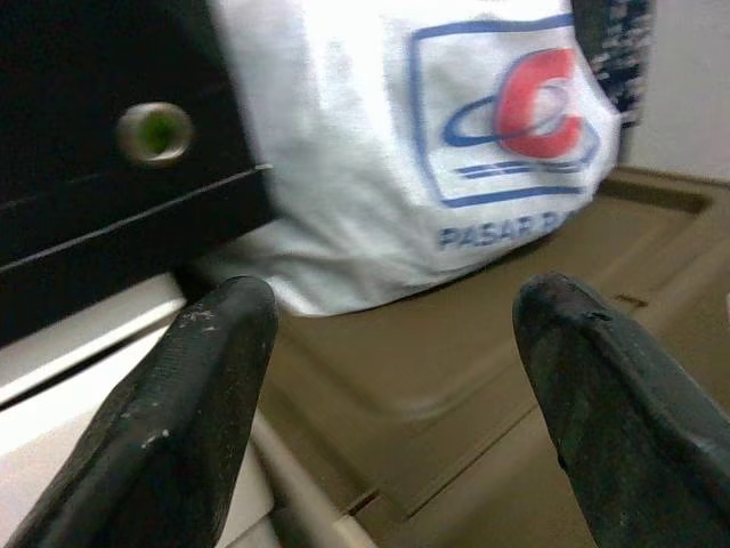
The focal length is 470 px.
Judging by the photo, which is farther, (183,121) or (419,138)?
(419,138)

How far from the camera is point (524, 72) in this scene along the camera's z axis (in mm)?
260

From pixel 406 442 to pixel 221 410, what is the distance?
146 millimetres

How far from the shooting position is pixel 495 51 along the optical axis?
25.7 cm

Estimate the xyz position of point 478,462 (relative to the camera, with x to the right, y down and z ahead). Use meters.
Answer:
(0.044, 0.076, 0.186)

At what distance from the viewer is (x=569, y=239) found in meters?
0.34

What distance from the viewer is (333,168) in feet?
0.81

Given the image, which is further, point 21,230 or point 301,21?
point 301,21

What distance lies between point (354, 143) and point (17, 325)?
17.4 cm

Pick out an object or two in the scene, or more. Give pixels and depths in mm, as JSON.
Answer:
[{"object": "round metal knob", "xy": [152, 130], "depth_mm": 198}]

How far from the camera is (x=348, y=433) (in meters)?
0.20

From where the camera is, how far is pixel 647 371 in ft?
0.20

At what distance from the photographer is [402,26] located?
25.1 centimetres

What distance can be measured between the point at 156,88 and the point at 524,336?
0.586 ft

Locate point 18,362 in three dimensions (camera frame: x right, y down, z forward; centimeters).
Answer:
(-15.6, 4.0, 20.7)

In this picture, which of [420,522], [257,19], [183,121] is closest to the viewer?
[420,522]

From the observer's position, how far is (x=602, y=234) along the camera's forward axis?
343 millimetres

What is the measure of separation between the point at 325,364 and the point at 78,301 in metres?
0.12
